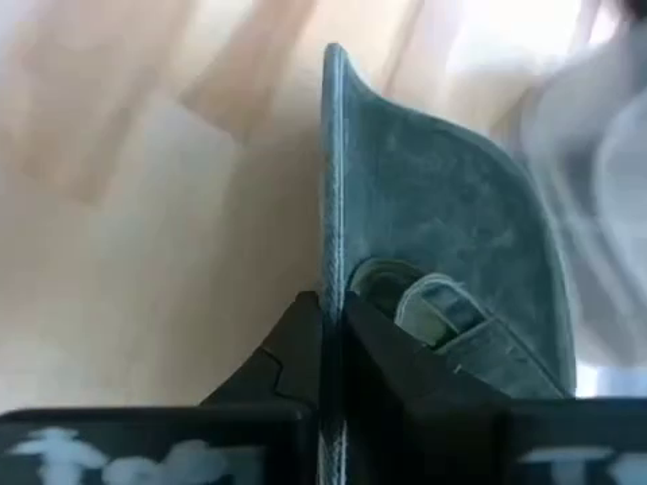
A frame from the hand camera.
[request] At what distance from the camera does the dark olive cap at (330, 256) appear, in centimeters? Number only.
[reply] 10.1
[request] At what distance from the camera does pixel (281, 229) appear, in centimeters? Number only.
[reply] 18.7
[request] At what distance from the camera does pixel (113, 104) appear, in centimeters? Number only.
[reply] 14.2
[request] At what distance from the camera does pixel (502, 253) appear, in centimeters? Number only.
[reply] 16.2
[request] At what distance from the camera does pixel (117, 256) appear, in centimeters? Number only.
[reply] 14.7
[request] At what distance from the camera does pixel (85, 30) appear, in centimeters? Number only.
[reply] 13.6
